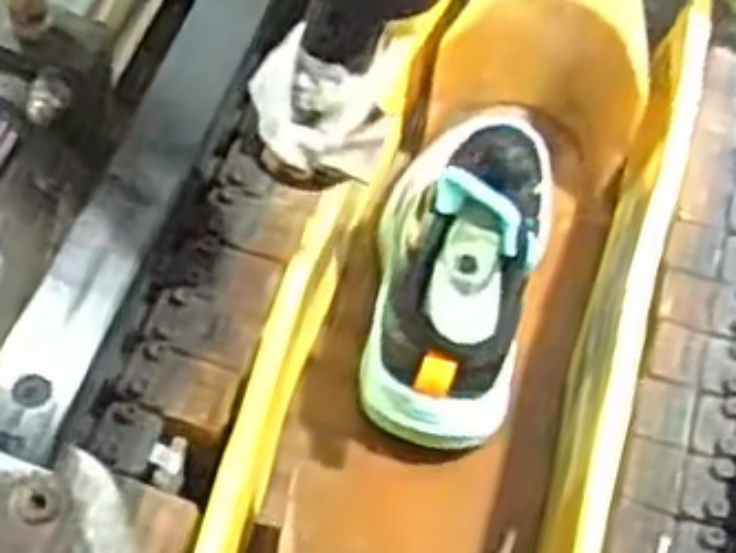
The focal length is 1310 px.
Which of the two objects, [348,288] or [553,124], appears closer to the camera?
[348,288]

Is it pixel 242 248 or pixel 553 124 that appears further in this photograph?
pixel 553 124

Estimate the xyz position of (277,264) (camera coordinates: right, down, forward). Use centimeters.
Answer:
(-4.1, -0.5, 58.6)

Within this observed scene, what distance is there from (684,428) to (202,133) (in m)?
0.240

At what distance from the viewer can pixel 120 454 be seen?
521mm

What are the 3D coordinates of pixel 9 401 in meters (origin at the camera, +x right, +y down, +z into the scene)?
(-0.134, 0.047, 0.485)

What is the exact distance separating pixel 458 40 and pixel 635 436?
0.240 meters

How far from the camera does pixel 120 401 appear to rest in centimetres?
53.4

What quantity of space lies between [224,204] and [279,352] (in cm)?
7.7

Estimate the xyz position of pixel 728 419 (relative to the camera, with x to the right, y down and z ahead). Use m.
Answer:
(0.149, 0.059, 0.562)

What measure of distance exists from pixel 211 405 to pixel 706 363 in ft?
0.701

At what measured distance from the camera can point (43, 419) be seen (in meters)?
0.483

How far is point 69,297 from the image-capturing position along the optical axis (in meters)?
0.516

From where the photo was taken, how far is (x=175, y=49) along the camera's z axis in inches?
23.28

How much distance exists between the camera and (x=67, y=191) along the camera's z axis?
577 millimetres

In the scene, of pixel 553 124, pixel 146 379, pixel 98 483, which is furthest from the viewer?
pixel 553 124

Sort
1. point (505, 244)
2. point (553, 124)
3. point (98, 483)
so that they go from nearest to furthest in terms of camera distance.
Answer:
point (98, 483) → point (505, 244) → point (553, 124)

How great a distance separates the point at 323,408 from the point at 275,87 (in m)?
0.217

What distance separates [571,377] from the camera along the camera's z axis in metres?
0.660

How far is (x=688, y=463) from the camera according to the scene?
0.550 meters

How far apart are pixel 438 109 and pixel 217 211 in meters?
0.170

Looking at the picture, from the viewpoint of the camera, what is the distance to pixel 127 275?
52.7 cm

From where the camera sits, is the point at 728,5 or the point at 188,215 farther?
the point at 728,5
